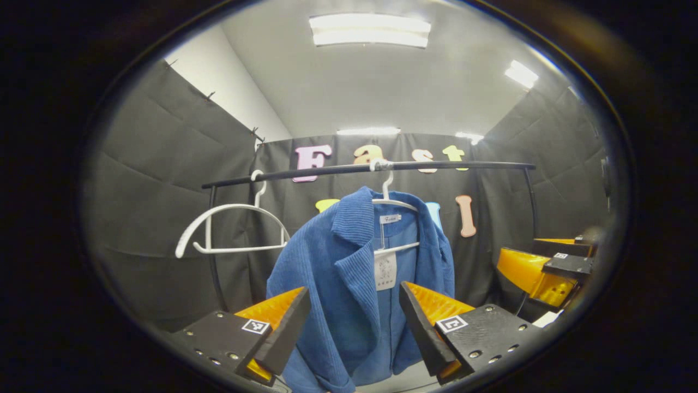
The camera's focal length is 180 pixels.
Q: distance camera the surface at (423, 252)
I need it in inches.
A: 13.1
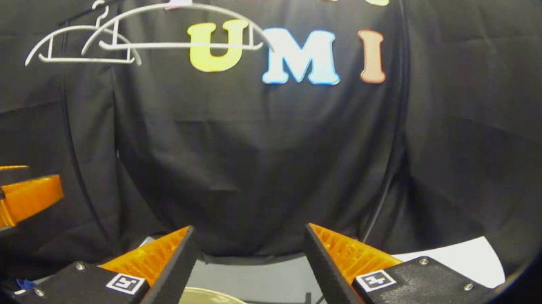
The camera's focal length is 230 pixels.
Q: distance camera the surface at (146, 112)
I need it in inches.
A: 36.5
